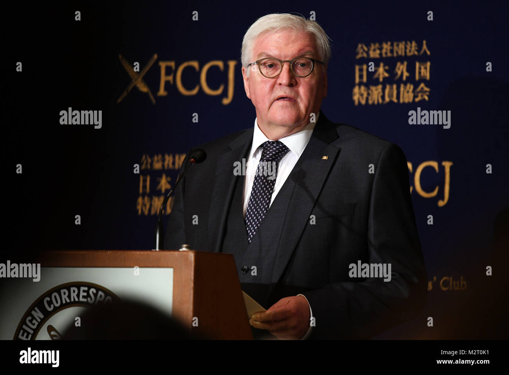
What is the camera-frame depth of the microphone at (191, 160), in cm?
323.9
